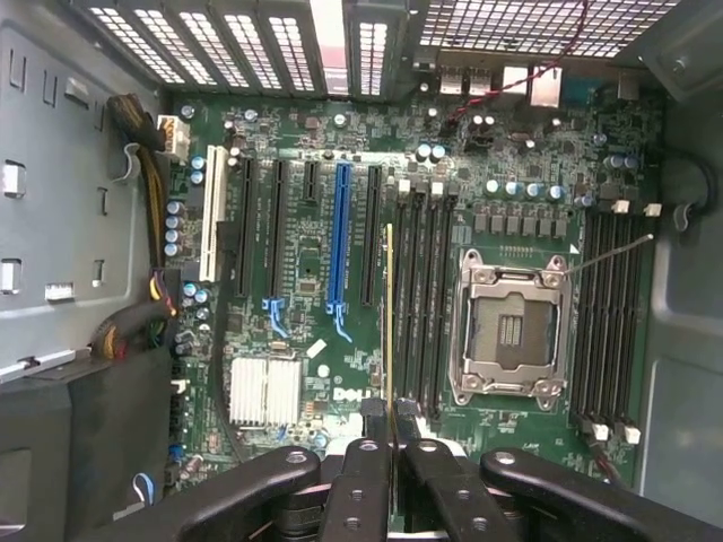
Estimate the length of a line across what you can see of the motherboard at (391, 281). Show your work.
True span ≈ 30.7 cm
Endpoints: (184, 282), (650, 281)
Span in the image = √((650 − 184)² + (282 − 281)²) = 466 px
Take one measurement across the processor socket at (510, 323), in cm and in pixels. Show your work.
True span ≈ 8.2 cm
Endpoints: (505, 394), (514, 268)
Span in the image = √((514 − 505)² + (394 − 268)²) = 126 px
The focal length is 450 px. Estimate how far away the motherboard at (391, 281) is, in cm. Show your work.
Depth = focal length × true span / span in the image = 450 × 30.7 / 466 = 29.6 cm
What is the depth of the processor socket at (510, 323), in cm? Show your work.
Depth = focal length × true span / span in the image = 450 × 8.2 / 126 = 29.3 cm
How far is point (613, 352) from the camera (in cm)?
29.0
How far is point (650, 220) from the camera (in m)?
0.288
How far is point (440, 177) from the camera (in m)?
0.290
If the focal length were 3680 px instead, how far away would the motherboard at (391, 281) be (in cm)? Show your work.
Depth = focal length × true span / span in the image = 3680 × 30.7 / 466 = 242.4 cm
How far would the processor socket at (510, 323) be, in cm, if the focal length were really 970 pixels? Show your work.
Depth = focal length × true span / span in the image = 970 × 8.2 / 126 = 63.1 cm
